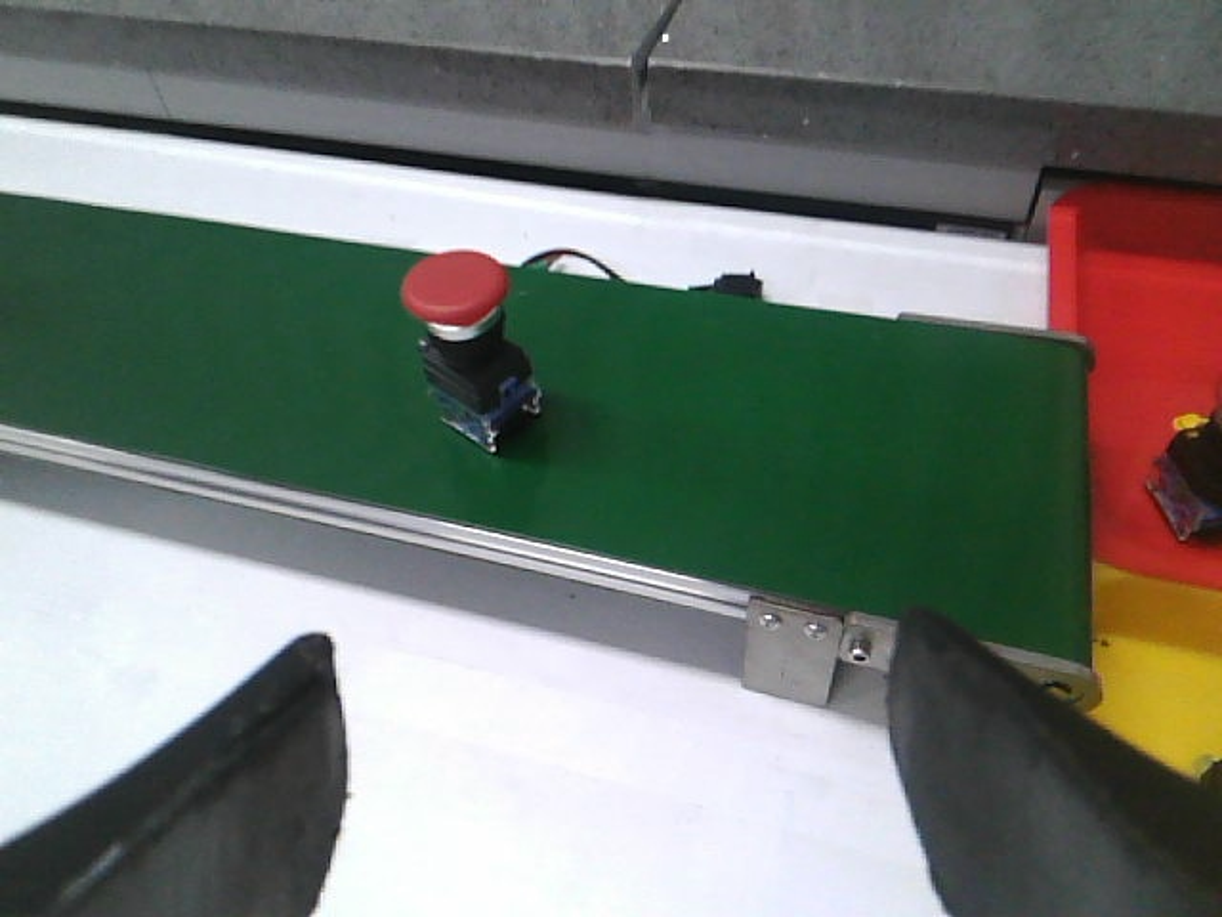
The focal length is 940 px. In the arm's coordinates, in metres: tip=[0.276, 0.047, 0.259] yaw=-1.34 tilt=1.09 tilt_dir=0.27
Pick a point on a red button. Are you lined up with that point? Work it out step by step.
Red button: pixel (451, 287)
Where the gripper would land if lowered vertically: below the image
Offset right in the image ≈ -0.064 m
Offset up in the image ≈ 0.196 m
Image right, in the arm's axes = (cos(yaw), sin(yaw)) = (cos(-1.34), sin(-1.34)) = (0.229, -0.973)
Image up, in the arm's axes = (-sin(yaw), cos(yaw)) = (0.973, 0.229)
Move = offset right × image right + offset up × image up = -0.064 × (0.229, -0.973) + 0.196 × (0.973, 0.229) = (0.176, 0.107) m
New position = tip + move = (0.276, 0.047) + (0.176, 0.107) = (0.452, 0.154) m
Length of the move = √(0.176² + 0.107²) = 0.206 m
Lined up (within 0.02 m)? 0.206 ≥ 0.02, so no
